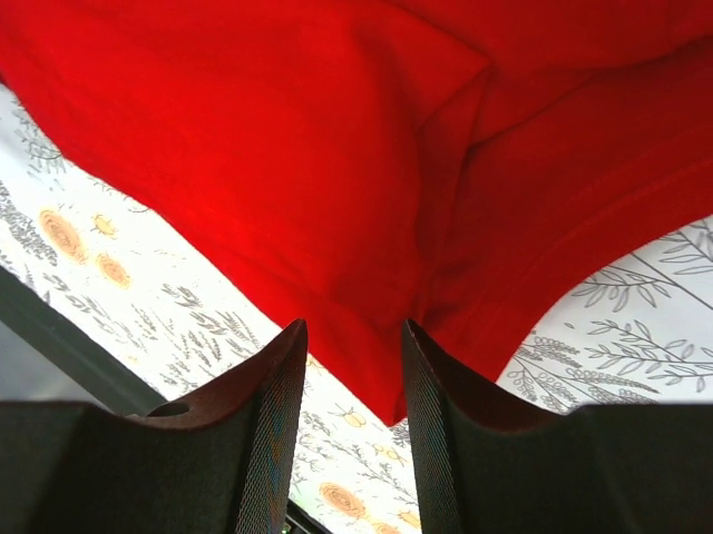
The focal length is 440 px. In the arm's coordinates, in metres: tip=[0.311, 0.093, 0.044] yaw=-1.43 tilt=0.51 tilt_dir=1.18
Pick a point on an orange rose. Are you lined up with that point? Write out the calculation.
Orange rose: pixel (340, 497)
Where the gripper would land: (366, 309)
Offset right in the image: about -0.031 m
Offset up in the image: about -0.211 m
Image right, in the arm's axes = (cos(yaw), sin(yaw)) = (cos(-1.43), sin(-1.43)) = (0.140, -0.990)
Image up, in the arm's axes = (-sin(yaw), cos(yaw)) = (0.990, 0.140)
Move = offset right * image right + offset up * image up = -0.031 * (0.140, -0.990) + (-0.211) * (0.990, 0.140) = (-0.213, 0.001) m
New position = tip + move = (0.311, 0.093) + (-0.213, 0.001) = (0.098, 0.094) m
Distance to move = sqrt((-0.213)^2 + 0.001^2) = 0.213 m
Lined up (within 0.02 m)? 0.213 >= 0.02, so no
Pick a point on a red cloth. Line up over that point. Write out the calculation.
Red cloth: pixel (380, 164)
Where the gripper would land: (366, 309)
Offset right in the image: about 0.004 m
Offset up in the image: about 0.056 m
Image right, in the arm's axes = (cos(yaw), sin(yaw)) = (cos(-1.43), sin(-1.43)) = (0.140, -0.990)
Image up, in the arm's axes = (-sin(yaw), cos(yaw)) = (0.990, 0.140)
Move = offset right * image right + offset up * image up = 0.004 * (0.140, -0.990) + 0.056 * (0.990, 0.140) = (0.056, 0.004) m
New position = tip + move = (0.311, 0.093) + (0.056, 0.004) = (0.367, 0.097) m
Distance to move = sqrt(0.056^2 + 0.004^2) = 0.056 m
Already lined up (within 0.02 m)? 0.056 >= 0.02, so no
